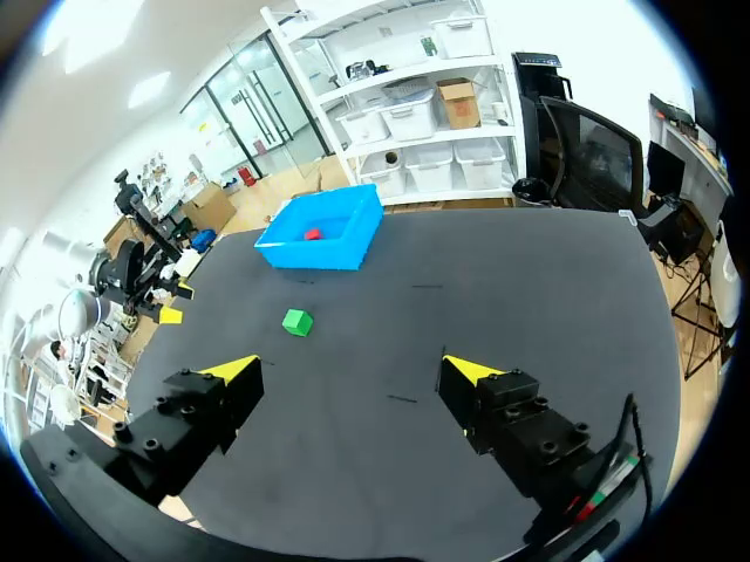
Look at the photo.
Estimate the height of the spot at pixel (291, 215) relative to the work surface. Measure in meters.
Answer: 0.046m
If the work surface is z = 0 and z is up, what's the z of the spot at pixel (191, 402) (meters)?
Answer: 0.234m
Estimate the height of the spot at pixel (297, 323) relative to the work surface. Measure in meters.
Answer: 0.026m
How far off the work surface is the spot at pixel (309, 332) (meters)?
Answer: 0.000m
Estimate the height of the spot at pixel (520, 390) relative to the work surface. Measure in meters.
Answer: 0.190m
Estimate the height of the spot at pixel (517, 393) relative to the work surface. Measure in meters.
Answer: 0.190m
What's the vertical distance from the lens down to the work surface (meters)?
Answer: 0.277m
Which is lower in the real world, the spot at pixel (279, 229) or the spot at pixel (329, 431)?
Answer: The spot at pixel (329, 431)
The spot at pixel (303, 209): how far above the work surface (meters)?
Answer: 0.040m
